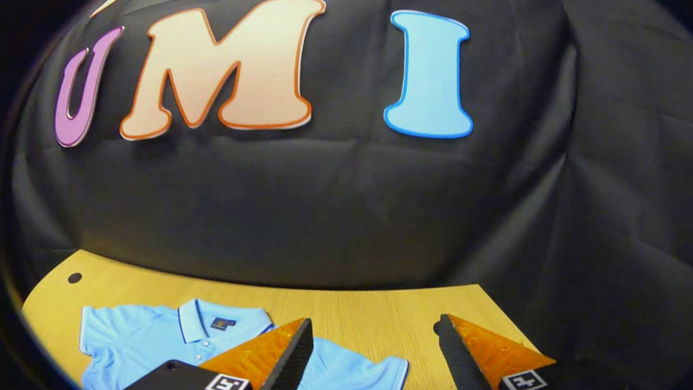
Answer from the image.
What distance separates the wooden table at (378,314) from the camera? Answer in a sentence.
The camera is 40.8cm from the wooden table at (378,314).
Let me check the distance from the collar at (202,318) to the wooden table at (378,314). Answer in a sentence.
That's roughly 32.4cm.
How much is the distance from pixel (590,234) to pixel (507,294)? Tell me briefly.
31.5cm or so.
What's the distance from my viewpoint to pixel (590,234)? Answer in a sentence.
It's about 42.3cm away.
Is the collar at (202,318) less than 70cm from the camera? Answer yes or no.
Yes.
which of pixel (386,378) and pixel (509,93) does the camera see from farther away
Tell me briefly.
Pixel (509,93), I'd say.
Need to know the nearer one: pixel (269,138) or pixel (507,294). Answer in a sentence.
Pixel (269,138) is nearer the lens.
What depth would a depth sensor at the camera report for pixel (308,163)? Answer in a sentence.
It's about 40.2cm away.
